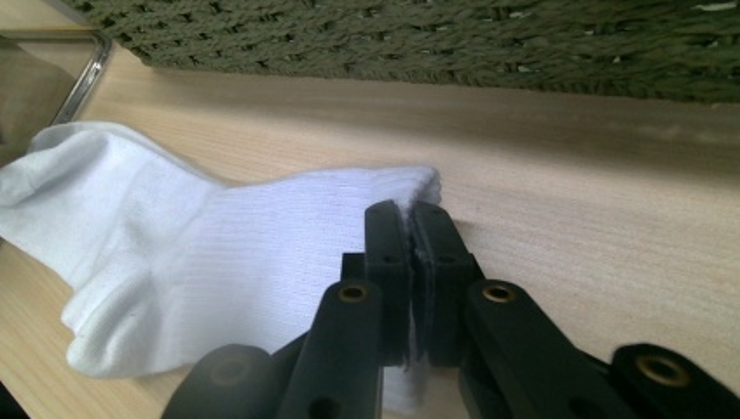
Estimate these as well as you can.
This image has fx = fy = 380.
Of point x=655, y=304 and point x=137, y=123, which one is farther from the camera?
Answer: point x=137, y=123
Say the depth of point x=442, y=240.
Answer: around 8.3 centimeters
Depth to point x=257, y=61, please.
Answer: around 18.7 centimeters
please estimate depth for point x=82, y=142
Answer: around 21.8 centimeters
